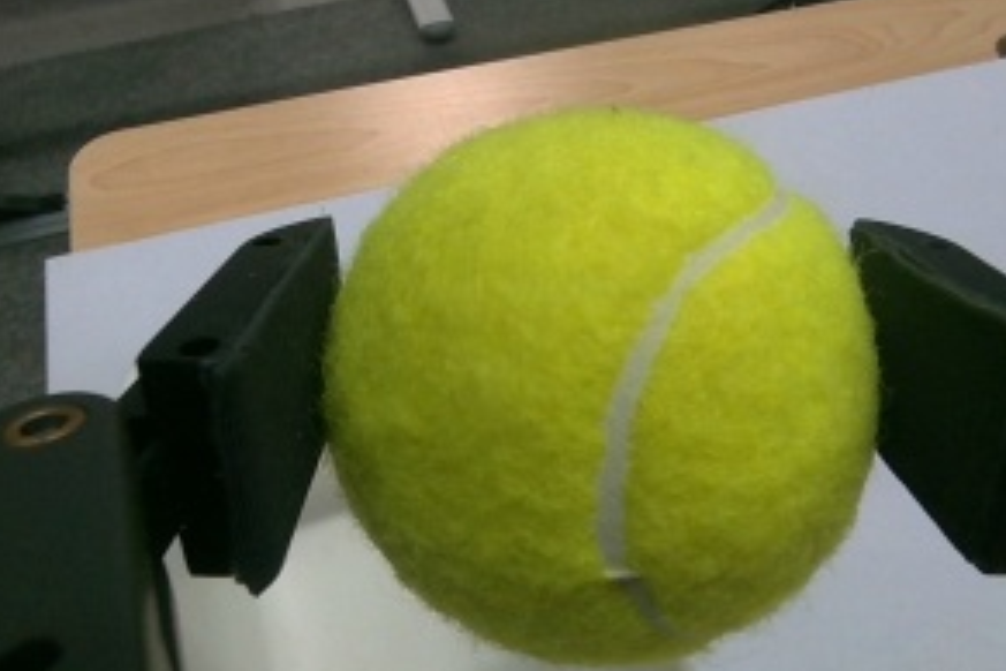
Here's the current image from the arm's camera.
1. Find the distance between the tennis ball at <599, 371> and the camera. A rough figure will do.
~6 cm.
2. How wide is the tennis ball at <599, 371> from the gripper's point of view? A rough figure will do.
~5 cm.
